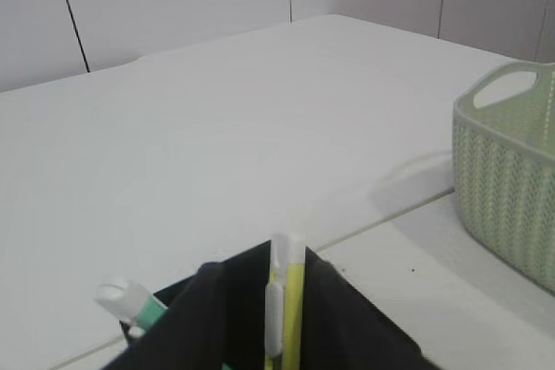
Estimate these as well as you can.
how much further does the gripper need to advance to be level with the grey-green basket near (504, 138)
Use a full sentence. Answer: Along the tool axis, the grey-green basket sits beyond the tool tip by 0.145 m.
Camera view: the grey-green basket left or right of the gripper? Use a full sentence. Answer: From the hand's current position, the grey-green basket is to the right.
